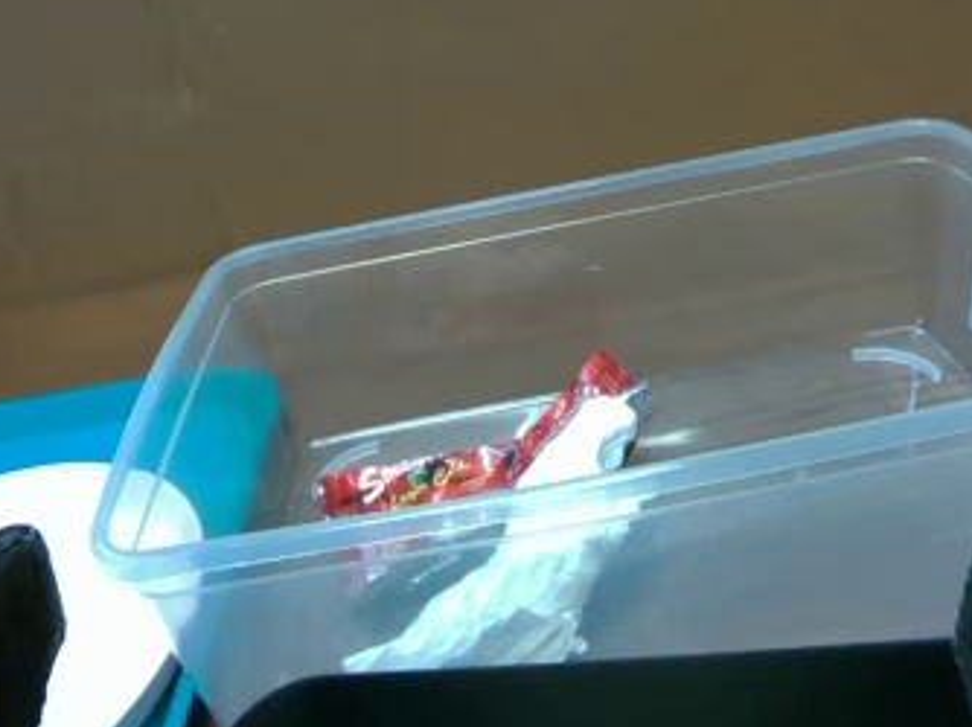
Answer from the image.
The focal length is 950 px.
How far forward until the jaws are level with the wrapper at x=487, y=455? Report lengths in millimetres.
Roughly 226 millimetres.
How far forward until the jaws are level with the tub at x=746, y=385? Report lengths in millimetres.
Roughly 277 millimetres.
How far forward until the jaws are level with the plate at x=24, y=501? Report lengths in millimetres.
Roughly 240 millimetres.
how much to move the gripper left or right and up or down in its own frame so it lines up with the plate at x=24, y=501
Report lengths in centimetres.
Left by 20.3 centimetres, down by 19.5 centimetres.
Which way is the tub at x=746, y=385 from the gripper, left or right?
Right.
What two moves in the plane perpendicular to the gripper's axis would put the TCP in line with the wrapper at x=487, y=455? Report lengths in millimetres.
Left by 8 millimetres, down by 159 millimetres.
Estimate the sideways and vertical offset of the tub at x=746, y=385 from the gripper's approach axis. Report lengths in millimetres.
Right by 104 millimetres, down by 160 millimetres.
